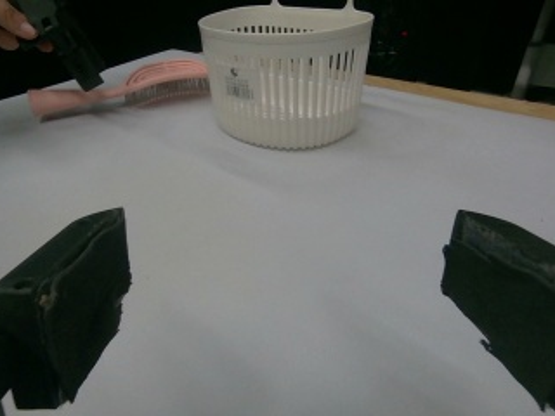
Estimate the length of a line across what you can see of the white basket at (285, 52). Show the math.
Real size ≈ 13.8 cm
Edge pixels: (208, 74), (365, 74)
Size in the image = 365 - 208 = 157 px
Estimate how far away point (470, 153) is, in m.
0.321
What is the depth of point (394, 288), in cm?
20.8
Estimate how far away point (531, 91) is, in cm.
143.8
